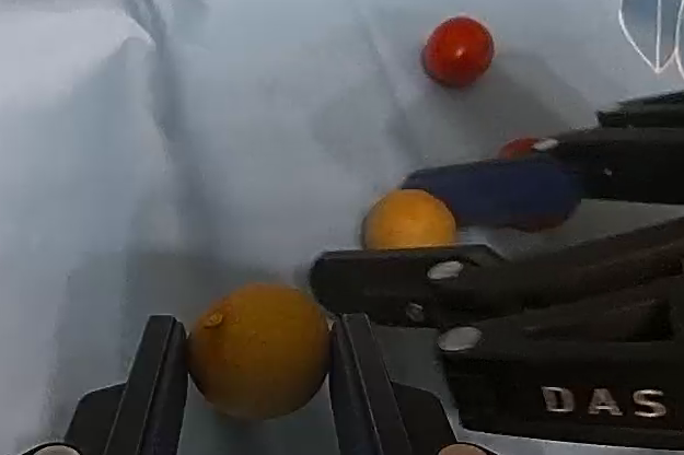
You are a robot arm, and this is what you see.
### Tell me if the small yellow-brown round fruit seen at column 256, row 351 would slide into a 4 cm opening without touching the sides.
Yes.

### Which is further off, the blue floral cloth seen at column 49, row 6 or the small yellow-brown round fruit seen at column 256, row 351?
The blue floral cloth.

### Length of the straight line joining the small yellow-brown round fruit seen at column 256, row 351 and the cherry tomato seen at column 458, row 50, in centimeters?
16.9 cm.

